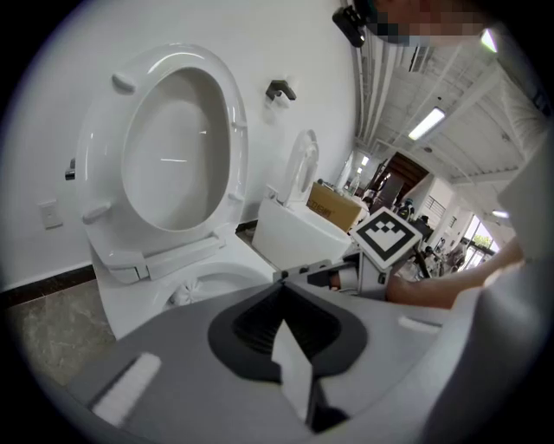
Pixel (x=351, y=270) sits 0.14 m from the camera.
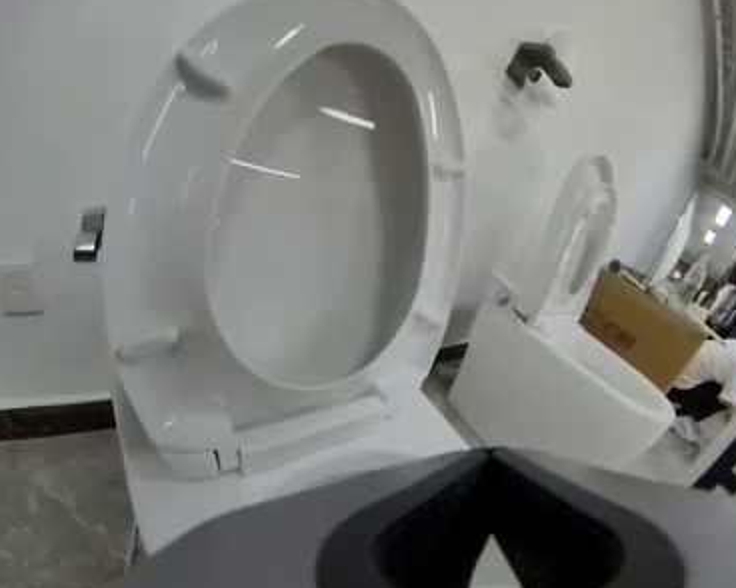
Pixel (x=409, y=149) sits 0.31 m from the camera.
